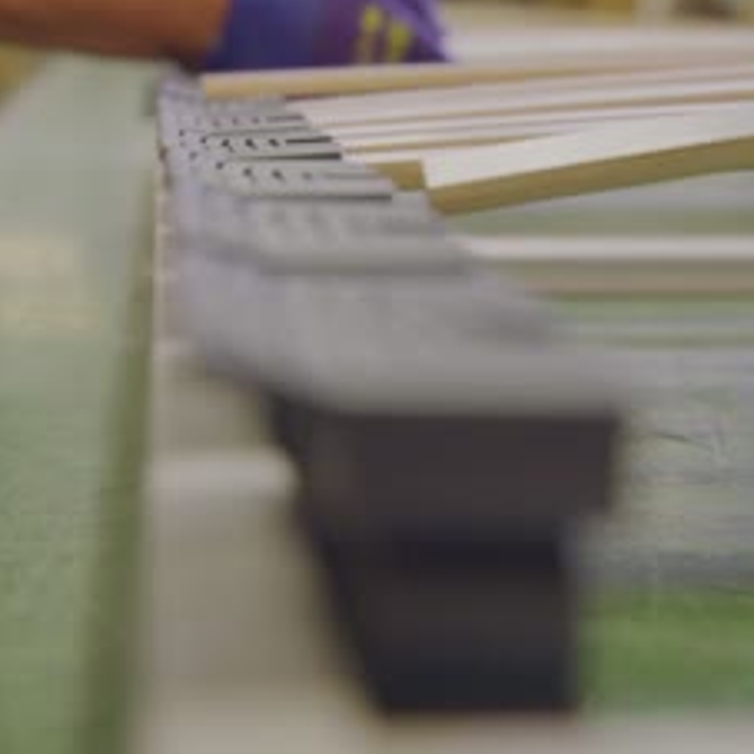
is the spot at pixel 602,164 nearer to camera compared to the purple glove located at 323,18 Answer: Yes.
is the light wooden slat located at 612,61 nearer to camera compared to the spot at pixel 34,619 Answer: No.
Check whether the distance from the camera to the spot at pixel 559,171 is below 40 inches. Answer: No.
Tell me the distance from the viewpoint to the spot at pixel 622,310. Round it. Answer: 163 centimeters.
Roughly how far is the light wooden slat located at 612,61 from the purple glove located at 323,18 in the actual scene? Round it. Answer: 27 centimeters.
